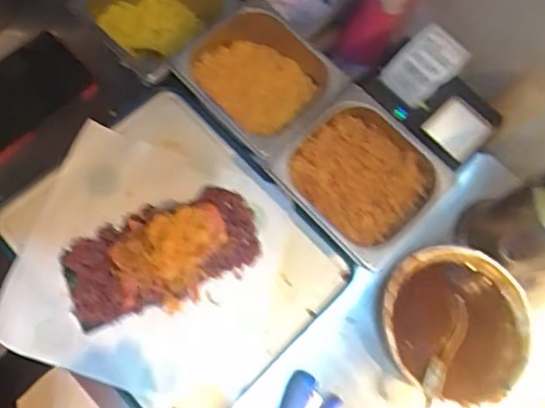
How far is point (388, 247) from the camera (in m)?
0.649
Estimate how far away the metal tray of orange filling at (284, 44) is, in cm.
72.9
